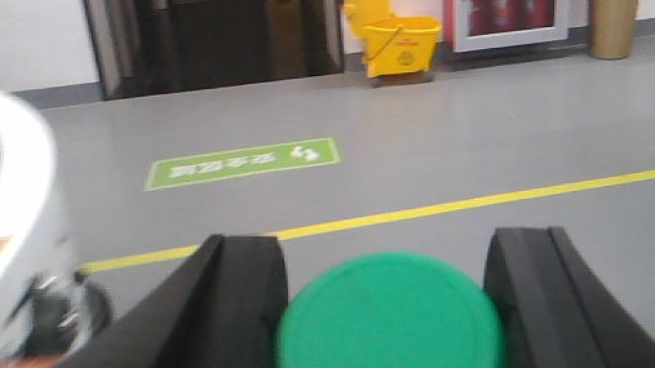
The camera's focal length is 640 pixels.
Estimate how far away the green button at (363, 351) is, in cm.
9.1
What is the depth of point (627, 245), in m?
1.938
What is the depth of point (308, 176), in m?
2.496
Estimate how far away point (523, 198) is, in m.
2.237
